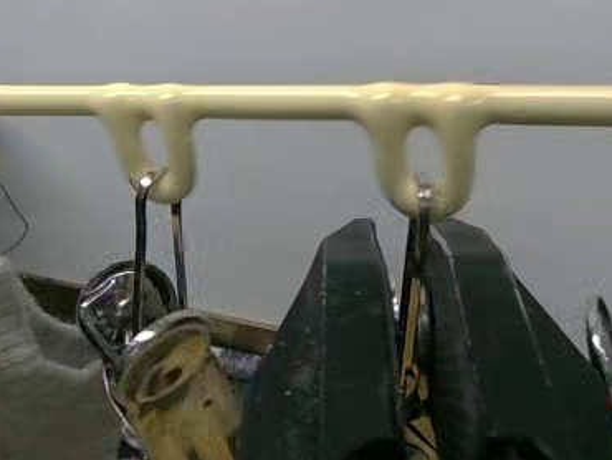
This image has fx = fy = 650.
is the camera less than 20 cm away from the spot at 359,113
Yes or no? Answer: yes
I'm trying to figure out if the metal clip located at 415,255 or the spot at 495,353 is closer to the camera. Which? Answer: Should be the spot at 495,353.
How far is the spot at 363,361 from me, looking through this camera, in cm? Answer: Roughly 6.8 cm.
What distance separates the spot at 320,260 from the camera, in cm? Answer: About 8.3 cm from the camera.
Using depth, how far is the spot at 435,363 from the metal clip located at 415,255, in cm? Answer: Best guess: 1.7 cm.
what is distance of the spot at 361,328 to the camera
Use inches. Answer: Somewhere near 2.8 in.
